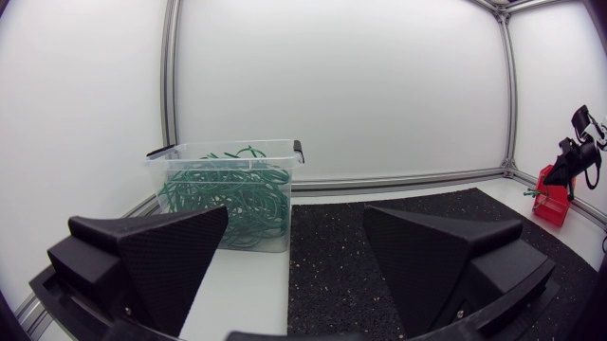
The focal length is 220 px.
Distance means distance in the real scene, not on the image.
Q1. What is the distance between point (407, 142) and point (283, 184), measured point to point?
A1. 496 millimetres

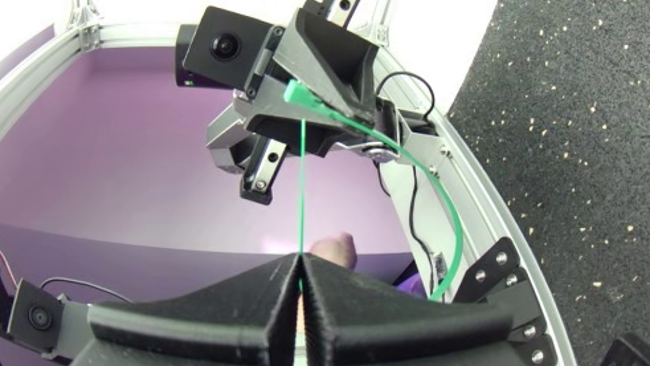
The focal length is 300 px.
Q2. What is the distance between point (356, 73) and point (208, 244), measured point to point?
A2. 1392 millimetres

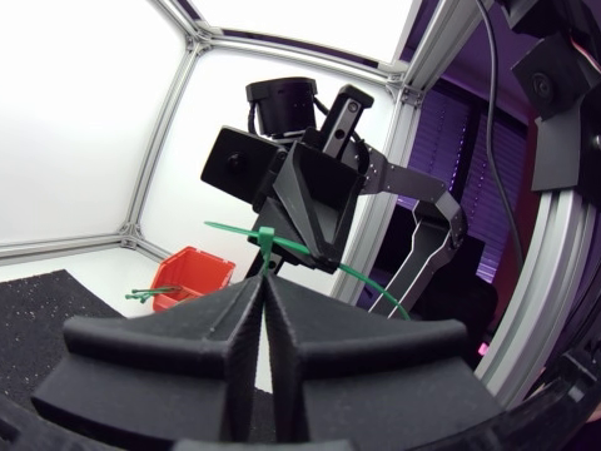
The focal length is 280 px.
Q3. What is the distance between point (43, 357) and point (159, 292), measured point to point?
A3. 290 millimetres

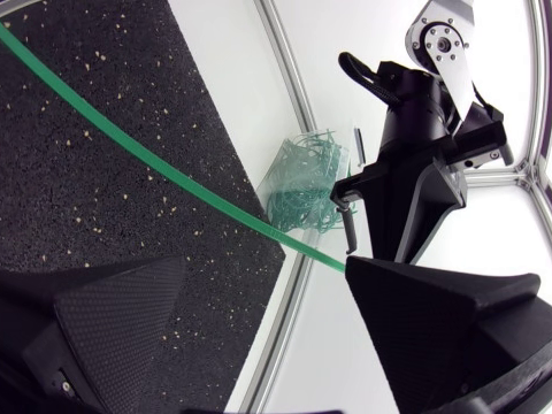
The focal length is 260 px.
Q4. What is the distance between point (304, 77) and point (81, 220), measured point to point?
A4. 658 millimetres

